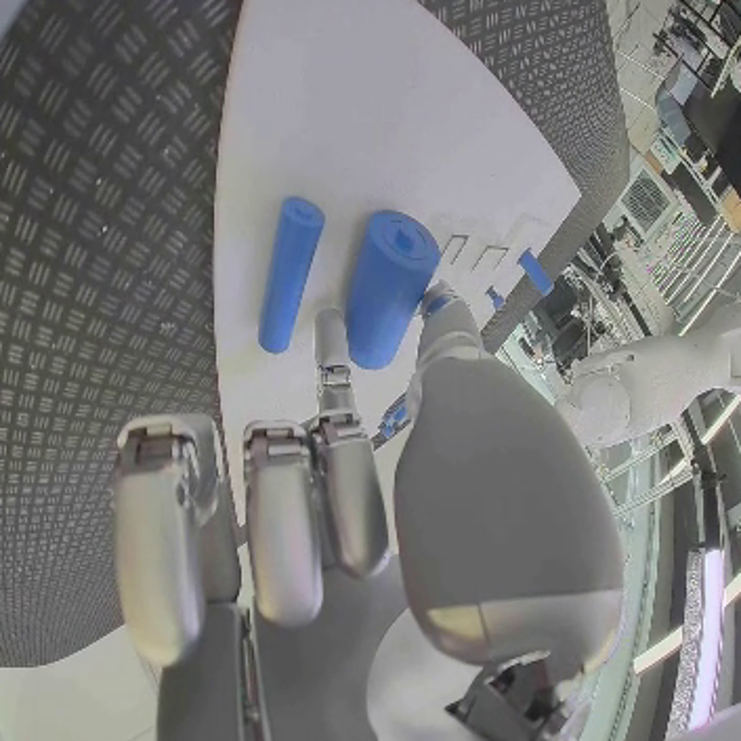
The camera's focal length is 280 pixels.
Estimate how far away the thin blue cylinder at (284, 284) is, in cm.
8.9
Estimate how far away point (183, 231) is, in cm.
6.7
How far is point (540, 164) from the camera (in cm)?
17.2
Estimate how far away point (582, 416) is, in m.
0.340
